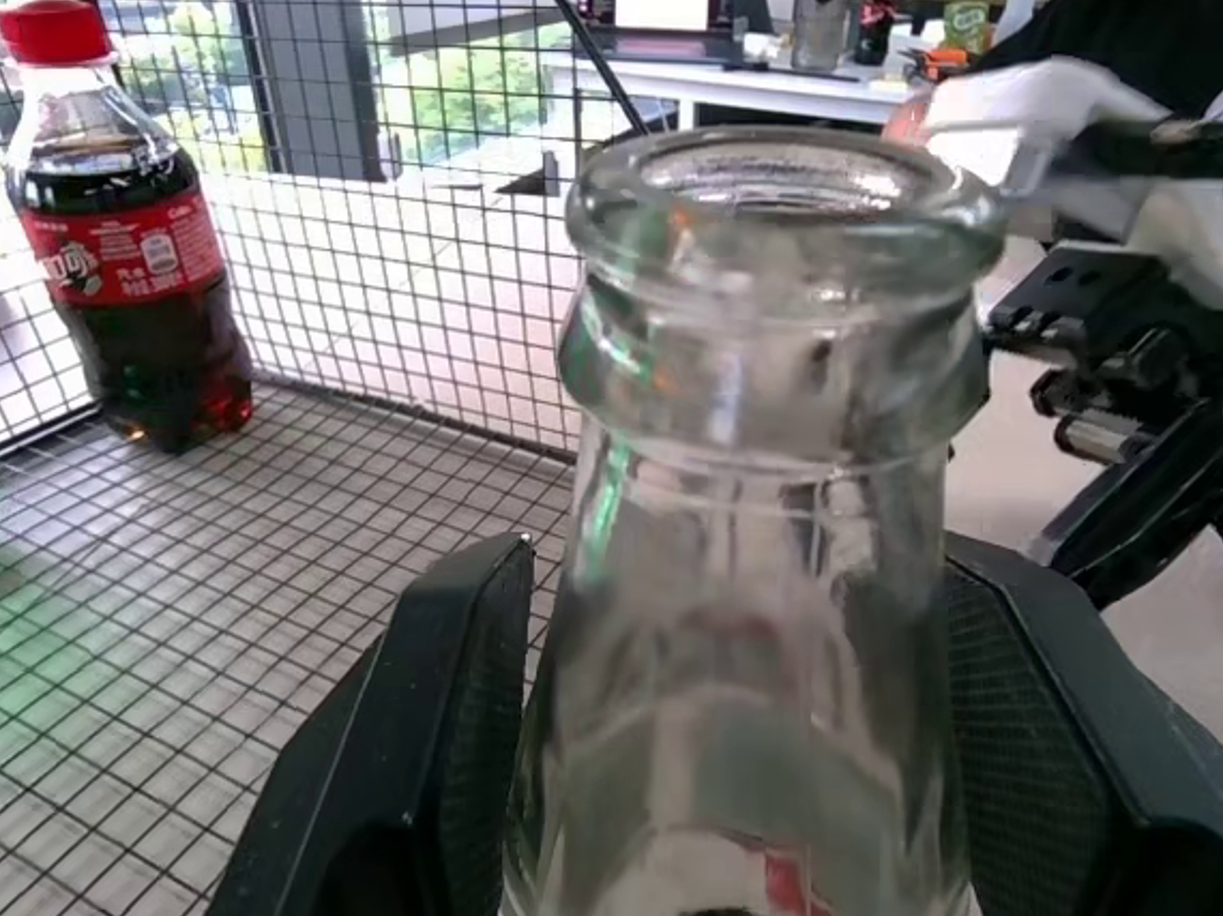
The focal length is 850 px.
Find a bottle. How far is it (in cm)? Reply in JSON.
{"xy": [108, 198], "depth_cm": 29.0}
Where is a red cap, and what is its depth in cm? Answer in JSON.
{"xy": [50, 31], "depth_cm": 26.8}
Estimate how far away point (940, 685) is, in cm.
7.8
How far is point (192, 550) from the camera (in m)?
0.30
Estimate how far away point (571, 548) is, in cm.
8.2
